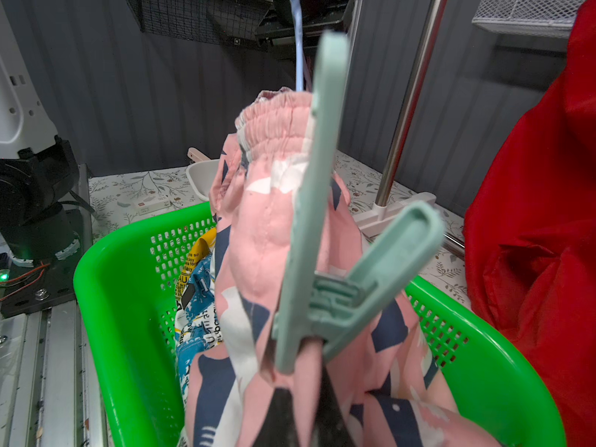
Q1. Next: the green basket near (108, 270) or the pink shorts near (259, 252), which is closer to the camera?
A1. pink shorts

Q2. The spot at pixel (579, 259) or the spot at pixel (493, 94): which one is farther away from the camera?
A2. spot at pixel (493, 94)

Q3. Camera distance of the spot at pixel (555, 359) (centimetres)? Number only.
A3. 21.0

